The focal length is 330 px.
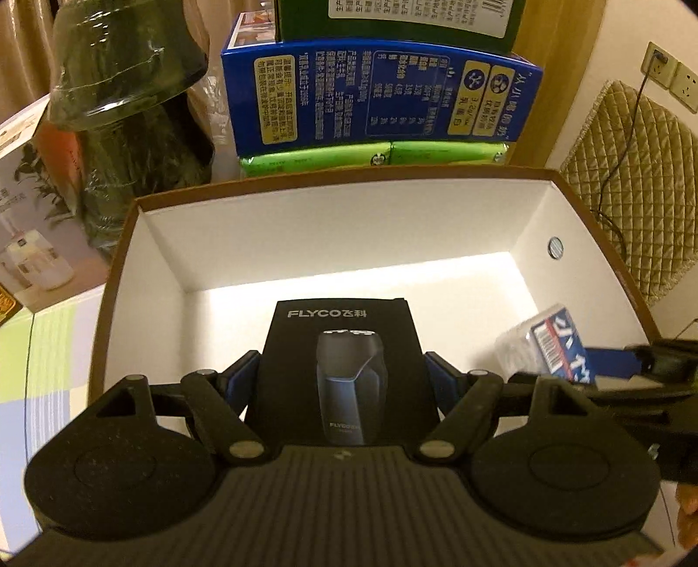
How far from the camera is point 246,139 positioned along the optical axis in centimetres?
22.8

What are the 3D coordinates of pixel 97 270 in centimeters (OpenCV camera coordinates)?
(-24.1, -0.8, 25.5)

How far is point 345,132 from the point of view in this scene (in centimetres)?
24.4

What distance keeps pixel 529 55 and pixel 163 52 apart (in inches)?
24.54

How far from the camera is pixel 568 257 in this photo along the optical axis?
9.17 inches

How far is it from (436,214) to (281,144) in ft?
0.447

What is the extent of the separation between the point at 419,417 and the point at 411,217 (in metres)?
0.168

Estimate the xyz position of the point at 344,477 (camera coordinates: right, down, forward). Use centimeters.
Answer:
(0.0, 3.7, 5.3)

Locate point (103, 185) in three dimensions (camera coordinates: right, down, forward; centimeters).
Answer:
(-17.9, -6.9, 18.8)

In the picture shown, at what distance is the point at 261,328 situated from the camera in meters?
0.260

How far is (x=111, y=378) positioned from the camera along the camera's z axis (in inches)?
5.08

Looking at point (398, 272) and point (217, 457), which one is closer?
point (217, 457)

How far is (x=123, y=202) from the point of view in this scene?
0.653 ft

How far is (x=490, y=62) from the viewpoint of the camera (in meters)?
0.205

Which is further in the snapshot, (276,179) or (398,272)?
(398,272)

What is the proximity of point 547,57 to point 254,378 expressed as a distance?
74.6 centimetres

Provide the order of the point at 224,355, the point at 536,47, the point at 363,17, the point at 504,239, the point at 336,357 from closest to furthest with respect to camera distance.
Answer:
the point at 336,357 → the point at 363,17 → the point at 224,355 → the point at 504,239 → the point at 536,47

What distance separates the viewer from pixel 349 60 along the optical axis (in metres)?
0.193

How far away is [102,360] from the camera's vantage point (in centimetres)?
12.6

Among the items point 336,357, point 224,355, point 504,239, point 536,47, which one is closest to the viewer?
point 336,357

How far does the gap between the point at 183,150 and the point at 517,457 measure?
0.887ft

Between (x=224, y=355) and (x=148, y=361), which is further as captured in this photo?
(x=224, y=355)

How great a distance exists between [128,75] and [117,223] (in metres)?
0.119
